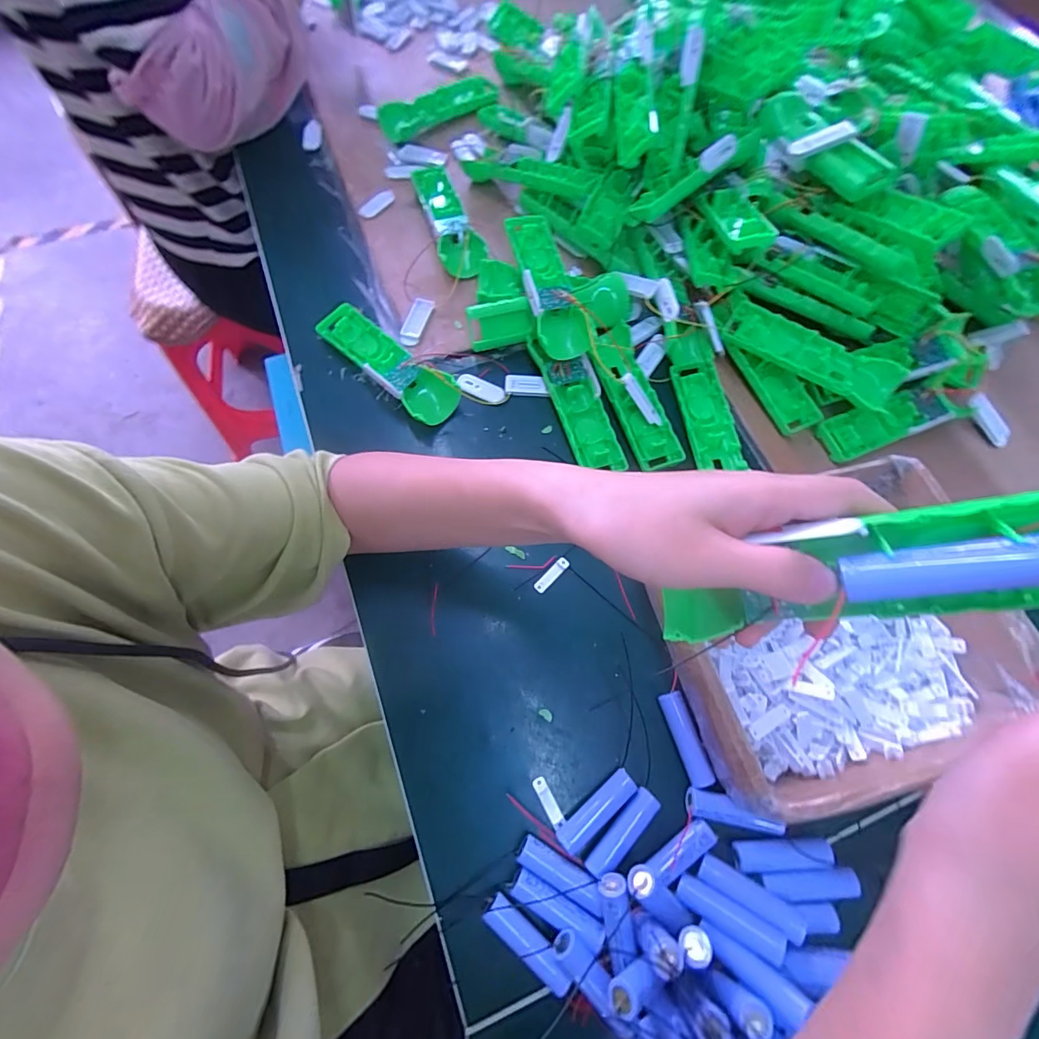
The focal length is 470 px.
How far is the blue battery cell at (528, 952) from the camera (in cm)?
31.1
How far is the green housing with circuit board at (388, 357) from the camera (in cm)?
46.4
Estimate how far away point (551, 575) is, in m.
0.407
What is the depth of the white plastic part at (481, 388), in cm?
47.3
